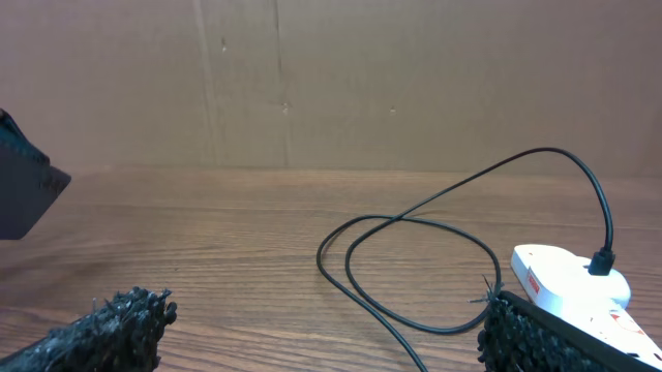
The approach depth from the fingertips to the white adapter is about 13.4 cm.
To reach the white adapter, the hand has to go right.
